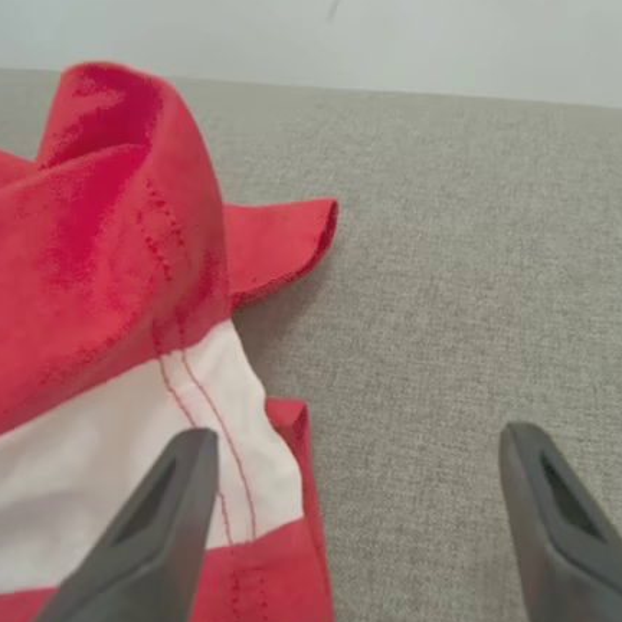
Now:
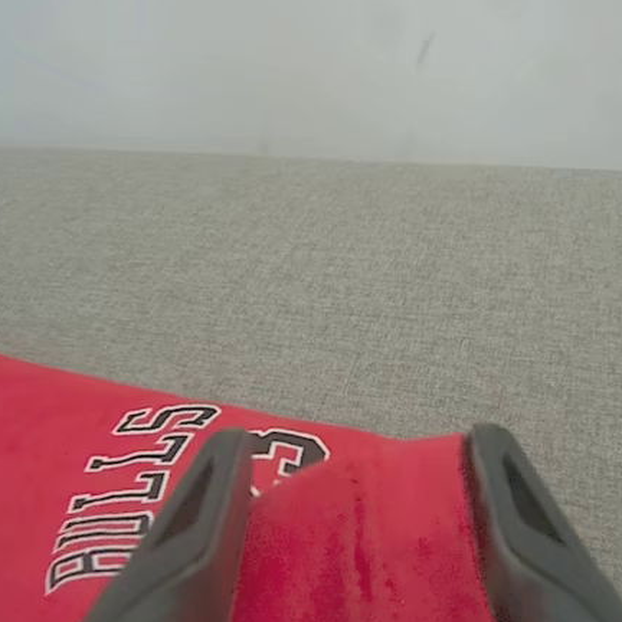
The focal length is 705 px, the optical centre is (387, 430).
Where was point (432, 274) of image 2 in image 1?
[314, 136]
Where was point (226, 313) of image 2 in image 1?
hidden
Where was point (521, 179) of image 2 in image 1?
[399, 93]
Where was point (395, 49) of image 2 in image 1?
[306, 7]
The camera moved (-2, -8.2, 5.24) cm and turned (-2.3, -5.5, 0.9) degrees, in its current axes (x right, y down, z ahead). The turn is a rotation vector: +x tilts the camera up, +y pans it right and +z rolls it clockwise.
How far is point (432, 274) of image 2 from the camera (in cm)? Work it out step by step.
Match in image 1: (314, 136)
Lens distortion: small
Without the rotation = (314, 136) rotated by (2.3, 5.5, -0.9) degrees = (376, 105)
Disparity in y = 105 − 274 = -169 px
Pixels from centre = 105 − 430 = -325 px
Depth = (focal length × move down − pixels from centre × move ahead) / disparity = (705 × (-8.2) − (-325) × 5.24) / (-169) = (-5781 − (-1703)) / (-169) = -4078 / (-169) = 24.1 cm
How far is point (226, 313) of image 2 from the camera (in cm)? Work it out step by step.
Match in image 1: hidden, so can't triangulate
Estimated depth ≈ 23.2 cm
